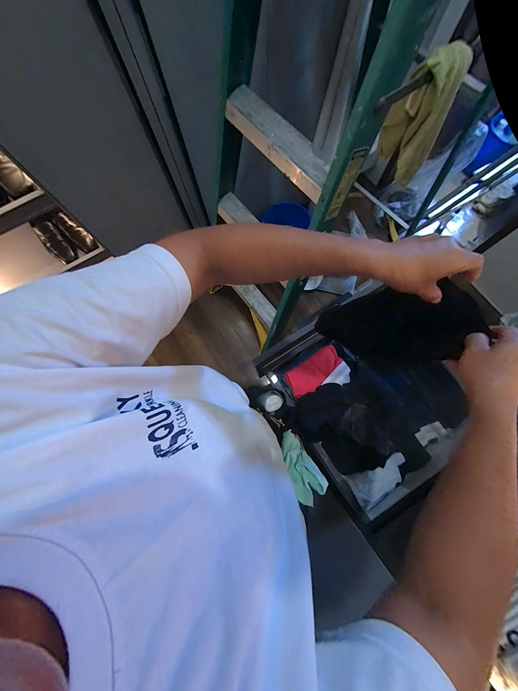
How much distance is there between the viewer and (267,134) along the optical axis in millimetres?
588

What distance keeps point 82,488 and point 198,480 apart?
98mm

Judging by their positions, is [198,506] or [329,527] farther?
[329,527]

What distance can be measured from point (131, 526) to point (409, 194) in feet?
6.215

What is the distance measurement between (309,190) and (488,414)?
0.588m

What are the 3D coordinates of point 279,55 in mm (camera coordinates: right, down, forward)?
(62, -859, 690)

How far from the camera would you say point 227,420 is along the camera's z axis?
0.968ft

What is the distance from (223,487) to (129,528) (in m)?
0.096

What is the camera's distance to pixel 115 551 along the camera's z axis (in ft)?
0.451

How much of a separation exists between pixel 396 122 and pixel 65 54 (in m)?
0.689

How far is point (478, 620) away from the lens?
183mm

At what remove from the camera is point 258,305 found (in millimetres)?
1102

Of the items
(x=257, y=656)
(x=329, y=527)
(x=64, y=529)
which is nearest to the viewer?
(x=64, y=529)

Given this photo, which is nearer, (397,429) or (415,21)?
(415,21)

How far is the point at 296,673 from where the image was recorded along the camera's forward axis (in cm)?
15.4

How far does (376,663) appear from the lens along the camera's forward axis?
0.165 metres

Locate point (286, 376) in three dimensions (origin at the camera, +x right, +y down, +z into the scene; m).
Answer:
(0.080, 0.092, 0.681)

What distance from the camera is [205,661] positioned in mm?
136

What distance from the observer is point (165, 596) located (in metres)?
0.145

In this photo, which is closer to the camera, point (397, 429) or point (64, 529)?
point (64, 529)

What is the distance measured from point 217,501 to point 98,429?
12.6 centimetres

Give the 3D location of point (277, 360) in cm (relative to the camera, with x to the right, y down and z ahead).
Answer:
(5.6, 4.6, 71.2)

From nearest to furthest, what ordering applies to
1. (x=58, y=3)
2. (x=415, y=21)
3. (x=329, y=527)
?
(x=415, y=21) → (x=58, y=3) → (x=329, y=527)
